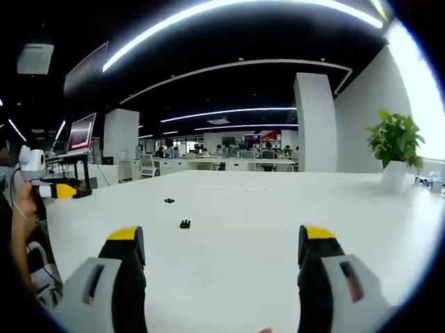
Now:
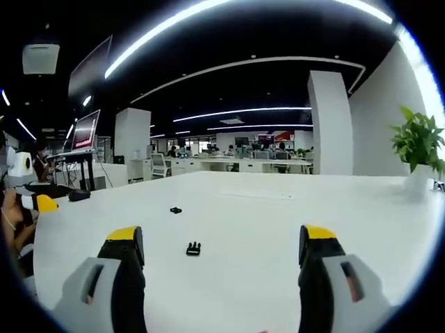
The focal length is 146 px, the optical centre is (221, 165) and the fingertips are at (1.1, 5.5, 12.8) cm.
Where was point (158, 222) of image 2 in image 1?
[155, 215]
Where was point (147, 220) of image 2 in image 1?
[145, 216]
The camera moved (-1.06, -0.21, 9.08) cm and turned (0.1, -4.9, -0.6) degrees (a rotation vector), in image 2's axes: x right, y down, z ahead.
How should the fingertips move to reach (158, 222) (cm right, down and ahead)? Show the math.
Match in image 1: (155, 215)
Lens distortion: noticeable, but triangulation still works here
Corrected for the turn = (155, 215) rotated by (-0.1, 4.9, 0.6) degrees = (169, 213)
Shift in x = 169 − 158 = 11 px
Pixels from centre = 169 − 221 = -52 px
Depth = (focal length × move right − pixels from centre × move ahead) ÷ shift = (146 × (-1.06) − (-52) × 9.08) ÷ 11 = (-154.76 − (-472.16)) ÷ 11 = 317.4 ÷ 11 = 28.9 cm
Right of the camera ≈ -14.1 cm
Down from the camera ≈ 12.8 cm
From the fingertips = (right, down, depth) − fingertips = (-14.1, 12.8, 28.9) − (1.1, 5.5, 12.8) = (-15.2, 7.3, 16.1) cm
Between the fingers? no
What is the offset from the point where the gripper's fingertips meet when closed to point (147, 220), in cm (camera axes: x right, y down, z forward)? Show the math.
Match in image 1: (145, 216)
Lens distortion: too large to triangulate
Depth by eye ≈ 28.8 cm
Right of the camera ≈ -17.1 cm
Down from the camera ≈ 12.9 cm
From the fingertips = (right, down, depth) − fingertips = (-17.1, 12.9, 28.8) − (1.1, 5.5, 12.8) = (-18.2, 7.4, 16.0) cm
Between the fingers? no
